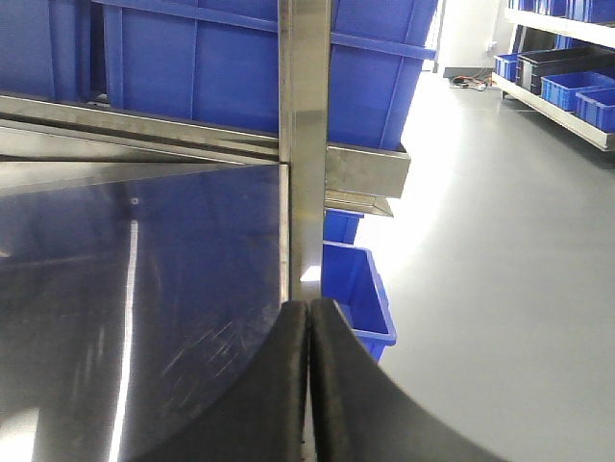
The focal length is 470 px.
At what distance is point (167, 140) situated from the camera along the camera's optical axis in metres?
0.687

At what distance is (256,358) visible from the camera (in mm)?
87

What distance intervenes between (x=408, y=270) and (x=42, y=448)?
1669 millimetres

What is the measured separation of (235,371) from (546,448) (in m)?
1.151

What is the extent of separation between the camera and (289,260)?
0.482 metres

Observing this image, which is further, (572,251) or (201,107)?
(572,251)

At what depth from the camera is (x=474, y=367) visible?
1.391m

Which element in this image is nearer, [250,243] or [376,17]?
[250,243]

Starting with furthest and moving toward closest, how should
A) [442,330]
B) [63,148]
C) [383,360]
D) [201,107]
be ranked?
1. [442,330]
2. [383,360]
3. [201,107]
4. [63,148]

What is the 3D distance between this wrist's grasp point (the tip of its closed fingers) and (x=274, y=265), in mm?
309

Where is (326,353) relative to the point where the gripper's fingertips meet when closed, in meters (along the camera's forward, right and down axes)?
(-0.031, 0.003, -0.004)

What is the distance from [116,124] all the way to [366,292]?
0.724 m

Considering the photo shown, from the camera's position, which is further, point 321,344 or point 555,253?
point 555,253

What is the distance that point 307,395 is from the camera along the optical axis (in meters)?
0.098

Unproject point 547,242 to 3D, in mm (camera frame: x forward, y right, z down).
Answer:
(2060, 1032, 112)

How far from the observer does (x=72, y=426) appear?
270 millimetres

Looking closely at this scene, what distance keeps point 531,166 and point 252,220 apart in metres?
2.723

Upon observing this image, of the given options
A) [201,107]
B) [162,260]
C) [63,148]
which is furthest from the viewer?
[201,107]

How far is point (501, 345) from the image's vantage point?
148.1 centimetres

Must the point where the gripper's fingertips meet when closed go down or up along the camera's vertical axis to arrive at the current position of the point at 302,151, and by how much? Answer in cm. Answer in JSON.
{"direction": "up", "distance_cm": 11.8}

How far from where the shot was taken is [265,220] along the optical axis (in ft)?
1.659

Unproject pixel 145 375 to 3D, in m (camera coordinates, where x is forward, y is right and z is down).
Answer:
(0.306, -0.104, 0.102)

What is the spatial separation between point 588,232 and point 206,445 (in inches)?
96.03

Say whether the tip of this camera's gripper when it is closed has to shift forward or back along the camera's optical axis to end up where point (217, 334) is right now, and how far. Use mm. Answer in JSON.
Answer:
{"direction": "forward", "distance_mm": 222}

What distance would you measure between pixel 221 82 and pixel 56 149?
0.247m

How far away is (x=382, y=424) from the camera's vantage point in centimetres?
6.6

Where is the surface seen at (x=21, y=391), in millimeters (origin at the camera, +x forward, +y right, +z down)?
(292, -175, 107)
